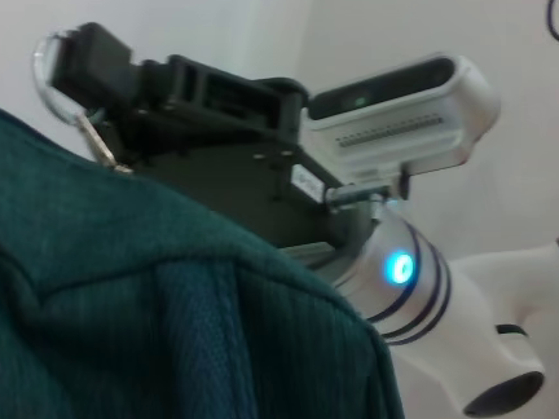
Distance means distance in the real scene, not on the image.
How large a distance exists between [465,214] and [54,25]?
0.911 metres

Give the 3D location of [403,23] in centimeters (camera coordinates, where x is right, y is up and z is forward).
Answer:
(22.1, 33.4, 143.5)

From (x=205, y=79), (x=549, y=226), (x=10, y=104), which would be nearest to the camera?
(x=205, y=79)

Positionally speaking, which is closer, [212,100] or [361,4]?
[212,100]

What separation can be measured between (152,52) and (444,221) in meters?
0.717

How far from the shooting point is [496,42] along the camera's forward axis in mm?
1420

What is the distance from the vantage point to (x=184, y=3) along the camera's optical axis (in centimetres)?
92.7

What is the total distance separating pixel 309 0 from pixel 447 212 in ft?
1.482

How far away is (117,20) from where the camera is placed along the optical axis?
787mm

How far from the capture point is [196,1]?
95.8 centimetres

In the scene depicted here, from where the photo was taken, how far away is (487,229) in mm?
1411

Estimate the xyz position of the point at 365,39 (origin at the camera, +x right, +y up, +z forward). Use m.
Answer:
(0.155, 0.309, 1.438)

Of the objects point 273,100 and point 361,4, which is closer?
point 273,100

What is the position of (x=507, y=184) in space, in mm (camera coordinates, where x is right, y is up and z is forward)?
(395, 44, 1410)

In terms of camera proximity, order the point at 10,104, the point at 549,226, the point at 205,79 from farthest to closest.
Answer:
the point at 549,226
the point at 10,104
the point at 205,79

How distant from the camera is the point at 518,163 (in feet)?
4.622

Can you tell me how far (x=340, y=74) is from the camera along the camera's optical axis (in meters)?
1.438

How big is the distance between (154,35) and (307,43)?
61.2 centimetres

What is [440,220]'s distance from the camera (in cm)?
141.6

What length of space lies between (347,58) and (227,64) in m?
0.396

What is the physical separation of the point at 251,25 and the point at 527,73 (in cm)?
53.4

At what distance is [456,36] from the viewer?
1.427 meters
